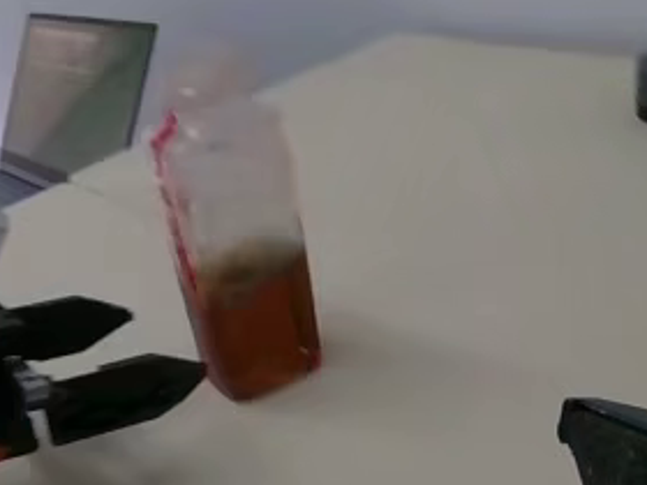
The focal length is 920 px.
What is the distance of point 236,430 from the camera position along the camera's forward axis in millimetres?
417

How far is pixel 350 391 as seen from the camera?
1.426ft

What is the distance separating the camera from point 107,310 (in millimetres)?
426

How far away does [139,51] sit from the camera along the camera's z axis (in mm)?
1069

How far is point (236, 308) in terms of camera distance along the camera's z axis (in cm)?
41.3

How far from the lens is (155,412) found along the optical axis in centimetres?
37.9

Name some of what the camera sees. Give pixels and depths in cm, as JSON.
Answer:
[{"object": "laptop", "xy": [75, 81], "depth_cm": 118.1}, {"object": "bottle", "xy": [234, 257], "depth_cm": 40.2}]

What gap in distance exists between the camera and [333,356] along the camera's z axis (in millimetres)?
460

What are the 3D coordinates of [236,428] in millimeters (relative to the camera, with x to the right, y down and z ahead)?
(-40, 86, 419)

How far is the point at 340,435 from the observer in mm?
405
